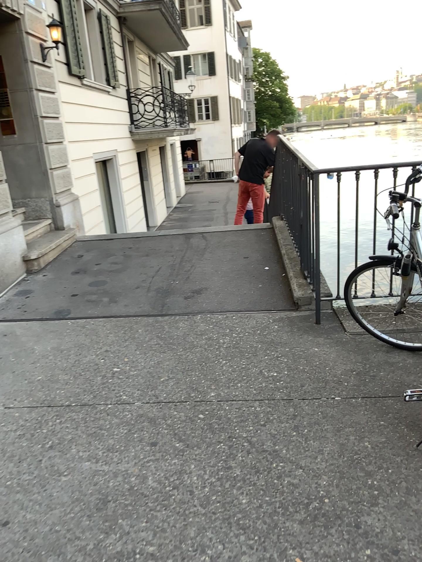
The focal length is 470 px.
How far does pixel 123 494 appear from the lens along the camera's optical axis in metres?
1.93

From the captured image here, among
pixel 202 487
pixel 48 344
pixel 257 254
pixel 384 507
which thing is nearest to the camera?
pixel 384 507

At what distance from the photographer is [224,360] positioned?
3018 mm

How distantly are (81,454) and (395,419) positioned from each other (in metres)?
1.52

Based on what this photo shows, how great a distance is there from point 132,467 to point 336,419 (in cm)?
102

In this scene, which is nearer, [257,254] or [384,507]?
[384,507]

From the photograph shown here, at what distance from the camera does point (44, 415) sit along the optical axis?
2.52m

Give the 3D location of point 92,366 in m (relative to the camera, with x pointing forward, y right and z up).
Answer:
(3.02, -0.77, -0.56)

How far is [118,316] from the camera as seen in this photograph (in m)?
3.86

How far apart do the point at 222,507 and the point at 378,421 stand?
0.92 meters

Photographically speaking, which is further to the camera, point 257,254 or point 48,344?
point 257,254

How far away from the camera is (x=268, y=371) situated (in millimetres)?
2848

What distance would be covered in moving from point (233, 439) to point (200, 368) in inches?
29.0

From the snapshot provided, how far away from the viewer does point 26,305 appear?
420 cm

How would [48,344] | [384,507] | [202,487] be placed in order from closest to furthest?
[384,507] < [202,487] < [48,344]

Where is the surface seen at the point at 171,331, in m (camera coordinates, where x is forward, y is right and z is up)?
(3.52, -0.30, -0.39)

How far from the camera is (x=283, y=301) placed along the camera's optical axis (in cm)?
397

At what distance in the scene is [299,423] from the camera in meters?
2.32

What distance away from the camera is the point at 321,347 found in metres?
3.11

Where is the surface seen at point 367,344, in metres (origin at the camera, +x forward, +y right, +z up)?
(3.06, 1.02, -0.43)

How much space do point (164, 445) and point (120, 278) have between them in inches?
104

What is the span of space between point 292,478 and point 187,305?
217 centimetres
